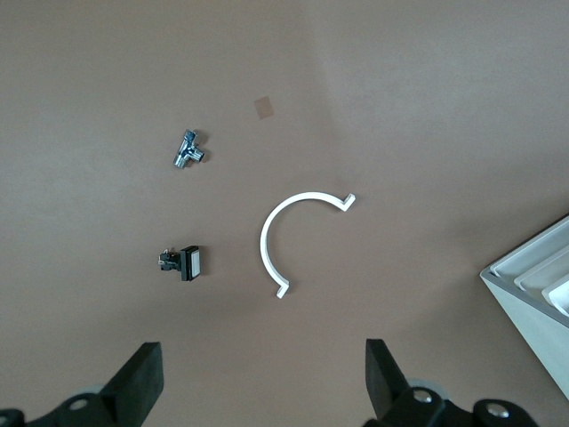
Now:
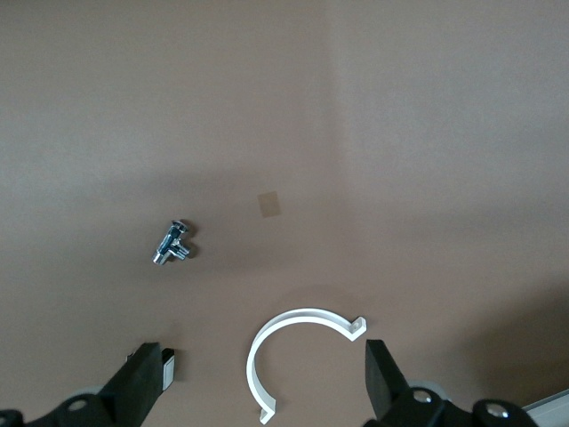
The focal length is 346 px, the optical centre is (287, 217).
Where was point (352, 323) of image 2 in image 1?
[344, 200]
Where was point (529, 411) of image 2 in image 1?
[502, 259]
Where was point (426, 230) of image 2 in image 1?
[393, 112]
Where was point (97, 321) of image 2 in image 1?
[132, 228]
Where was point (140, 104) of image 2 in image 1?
[154, 39]
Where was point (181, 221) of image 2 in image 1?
[194, 130]
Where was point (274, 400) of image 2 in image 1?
[287, 280]
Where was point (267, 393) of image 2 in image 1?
[280, 276]
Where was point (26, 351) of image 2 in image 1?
[75, 263]
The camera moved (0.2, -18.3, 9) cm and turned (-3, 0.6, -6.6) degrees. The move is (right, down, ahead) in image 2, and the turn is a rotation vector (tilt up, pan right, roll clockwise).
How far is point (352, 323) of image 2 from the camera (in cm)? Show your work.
Match in image 1: (344, 200)
Lens distortion: small
With the camera's turn undone = (344, 200) rotated by (3, -0.6, 6.6) degrees = (343, 188)
Parallax in y = 188 - 323 = -135 px
Pixels from centre = 188 - 217 = -29 px
Depth = (focal length × move down - pixels from centre × move ahead) / parallax = (346 × (-18.3) - (-29) × 9) / (-135) = (-6331.8 - (-261)) / (-135) = -6070.8 / (-135) = 45.0 cm
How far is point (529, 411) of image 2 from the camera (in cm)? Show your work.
Match in image 1: (502, 259)
Lens distortion: small
With the camera's turn undone = (502, 259) rotated by (3, -0.6, 6.6) degrees = (490, 264)
Parallax in y = 264 - 411 = -147 px
Pixels from centre = 264 - 217 = 47 px
Depth = (focal length × move down - pixels from centre × move ahead) / parallax = (346 × (-18.3) - 47 × 9) / (-147) = (-6331.8 - 423) / (-147) = -6754.8 / (-147) = 46.0 cm
